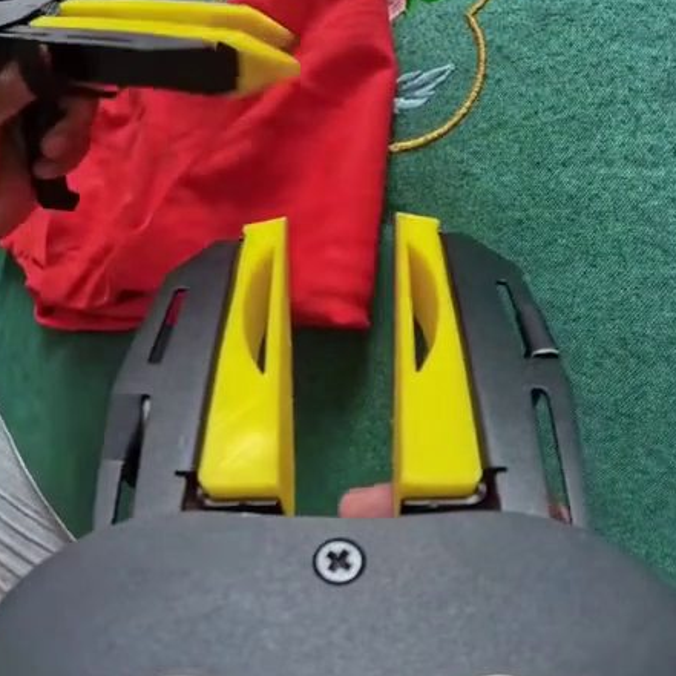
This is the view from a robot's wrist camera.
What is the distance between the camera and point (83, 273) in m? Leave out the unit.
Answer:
0.358
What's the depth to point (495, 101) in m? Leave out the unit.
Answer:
0.178
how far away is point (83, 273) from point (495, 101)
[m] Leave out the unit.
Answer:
0.367
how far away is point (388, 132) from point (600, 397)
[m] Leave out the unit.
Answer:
0.165
